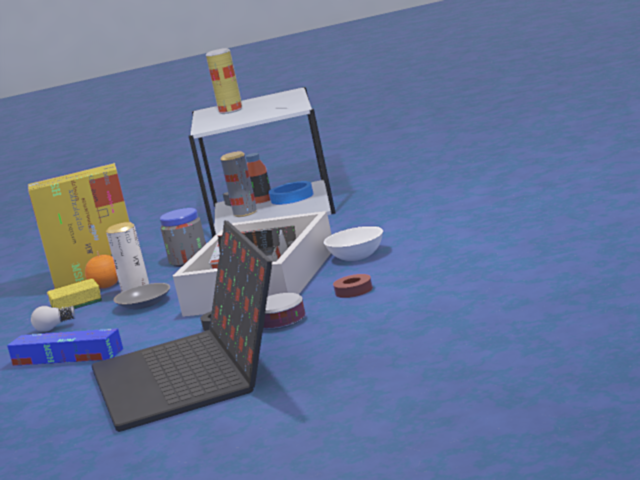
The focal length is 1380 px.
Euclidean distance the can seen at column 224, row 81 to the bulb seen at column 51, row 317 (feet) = 2.4
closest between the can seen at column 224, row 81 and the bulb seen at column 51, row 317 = bulb
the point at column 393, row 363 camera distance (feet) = 6.5
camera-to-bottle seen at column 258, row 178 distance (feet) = 10.0
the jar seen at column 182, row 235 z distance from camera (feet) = 8.8
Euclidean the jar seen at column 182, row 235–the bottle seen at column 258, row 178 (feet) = 1.3
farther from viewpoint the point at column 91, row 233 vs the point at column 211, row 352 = point at column 91, row 233
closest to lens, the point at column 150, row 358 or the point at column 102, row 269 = point at column 150, row 358
